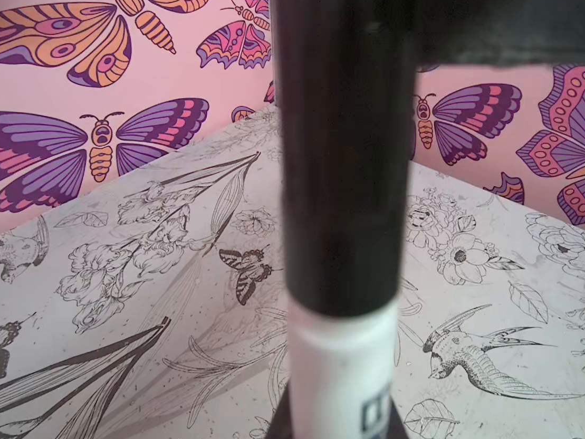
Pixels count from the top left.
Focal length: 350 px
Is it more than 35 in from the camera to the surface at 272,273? nope
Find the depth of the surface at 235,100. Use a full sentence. From where the picture was taken, the surface at 235,100 is about 29.2 in away.
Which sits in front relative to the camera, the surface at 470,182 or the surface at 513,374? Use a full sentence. In the comparison between the surface at 470,182 and the surface at 513,374, the closer to the camera is the surface at 513,374.
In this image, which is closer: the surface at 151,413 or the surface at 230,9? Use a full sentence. Of the two, the surface at 151,413 and the surface at 230,9, the one nearest the camera is the surface at 151,413.
